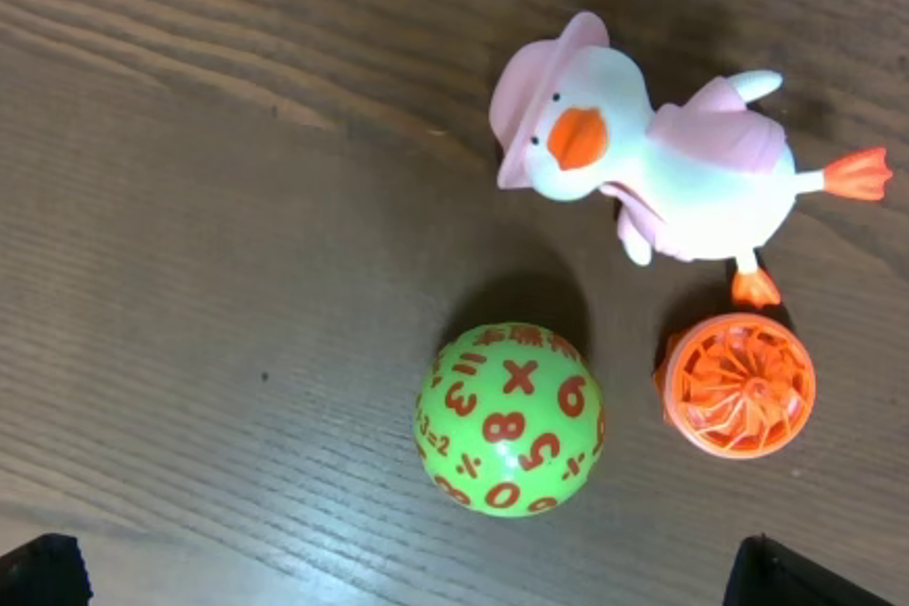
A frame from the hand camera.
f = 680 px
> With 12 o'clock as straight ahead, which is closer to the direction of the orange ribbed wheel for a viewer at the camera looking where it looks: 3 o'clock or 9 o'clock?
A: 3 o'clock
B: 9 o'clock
A: 3 o'clock
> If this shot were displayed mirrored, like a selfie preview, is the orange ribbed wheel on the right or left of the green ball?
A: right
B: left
B: left
